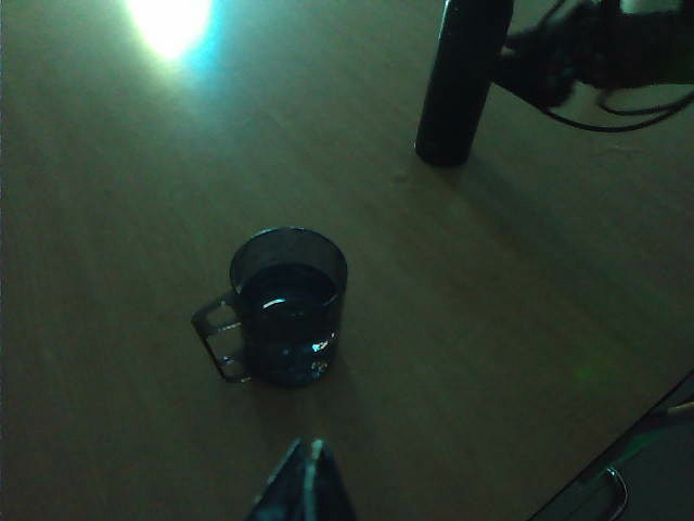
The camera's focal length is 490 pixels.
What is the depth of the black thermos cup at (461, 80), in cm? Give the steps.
Physical span ~ 6.0 cm
Edges: (430, 74), (490, 86)
Span in the image = sqrt((490 - 430)**2 + (86 - 74)**2) = 61 px
Distance = focal length * physical span / span in the image = 490 * 6.0 / 61 = 48.2 cm
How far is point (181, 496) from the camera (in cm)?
31.3
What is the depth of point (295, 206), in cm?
49.1
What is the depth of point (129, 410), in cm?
34.4
